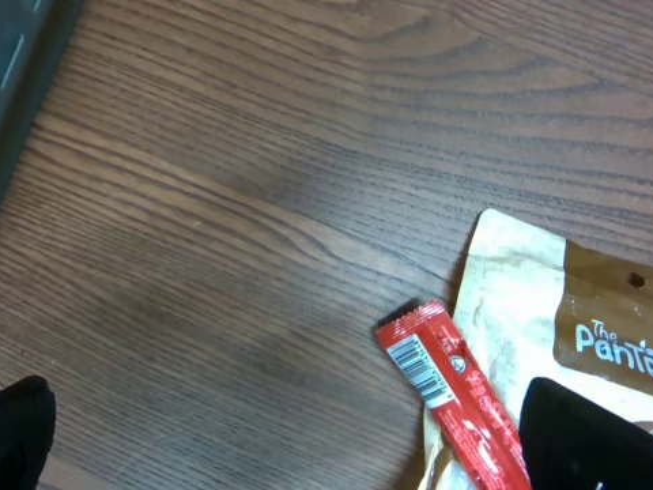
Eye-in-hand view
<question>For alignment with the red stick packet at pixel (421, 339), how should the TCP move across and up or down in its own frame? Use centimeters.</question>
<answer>Right 6.5 cm, down 5.7 cm.</answer>
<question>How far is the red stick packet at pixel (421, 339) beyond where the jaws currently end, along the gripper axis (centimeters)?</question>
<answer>About 9.5 cm.</answer>
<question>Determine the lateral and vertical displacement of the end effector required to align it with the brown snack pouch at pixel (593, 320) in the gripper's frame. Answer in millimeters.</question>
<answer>Right 143 mm, down 46 mm.</answer>
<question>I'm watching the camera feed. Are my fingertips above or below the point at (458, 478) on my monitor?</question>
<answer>Above.</answer>
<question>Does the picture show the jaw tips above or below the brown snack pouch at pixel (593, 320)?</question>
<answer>Below.</answer>
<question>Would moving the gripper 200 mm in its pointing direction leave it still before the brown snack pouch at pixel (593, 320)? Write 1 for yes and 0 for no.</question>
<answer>0</answer>
